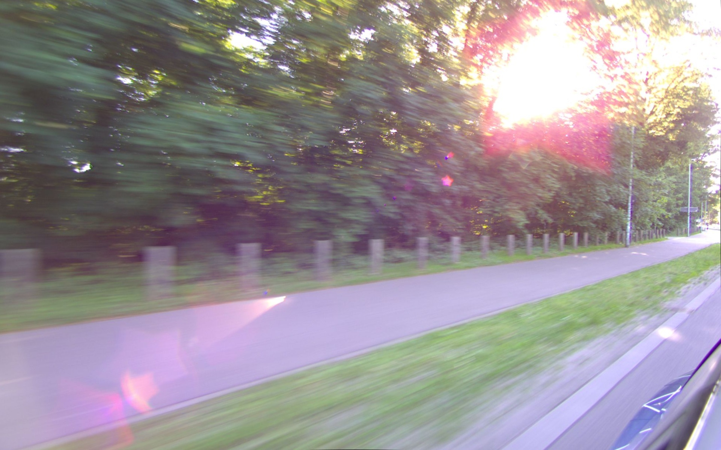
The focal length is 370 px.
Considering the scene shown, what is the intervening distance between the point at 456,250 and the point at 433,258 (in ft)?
2.86

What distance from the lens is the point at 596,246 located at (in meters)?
19.0

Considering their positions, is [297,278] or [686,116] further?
[686,116]

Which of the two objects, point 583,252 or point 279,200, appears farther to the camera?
point 583,252

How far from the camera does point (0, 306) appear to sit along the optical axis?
16.8 ft

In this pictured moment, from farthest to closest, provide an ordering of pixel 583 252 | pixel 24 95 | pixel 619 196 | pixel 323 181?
pixel 619 196 → pixel 583 252 → pixel 323 181 → pixel 24 95

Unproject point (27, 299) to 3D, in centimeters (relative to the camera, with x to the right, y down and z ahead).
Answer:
(-479, 111, 543)

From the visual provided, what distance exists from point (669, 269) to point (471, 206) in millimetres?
7510

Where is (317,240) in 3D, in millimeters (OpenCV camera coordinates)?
(-1014, 515, 9804)

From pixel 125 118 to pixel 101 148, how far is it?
47.3 inches

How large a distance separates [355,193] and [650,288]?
6841mm

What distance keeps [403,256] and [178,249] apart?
5856 mm

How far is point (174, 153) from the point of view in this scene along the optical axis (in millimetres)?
5322

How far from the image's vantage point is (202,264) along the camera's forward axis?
735cm

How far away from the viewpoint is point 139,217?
303 inches

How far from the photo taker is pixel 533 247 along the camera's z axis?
16441 millimetres

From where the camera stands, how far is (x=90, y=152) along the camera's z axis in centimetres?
677

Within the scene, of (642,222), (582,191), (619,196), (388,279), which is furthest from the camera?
(642,222)

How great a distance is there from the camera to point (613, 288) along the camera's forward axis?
26.4ft

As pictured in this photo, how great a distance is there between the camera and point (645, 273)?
1026 cm

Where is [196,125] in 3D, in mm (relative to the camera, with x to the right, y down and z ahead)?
(-2621, -1518, 6129)

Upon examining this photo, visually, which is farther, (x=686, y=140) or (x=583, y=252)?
(x=686, y=140)

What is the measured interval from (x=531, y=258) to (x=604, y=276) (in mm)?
3702
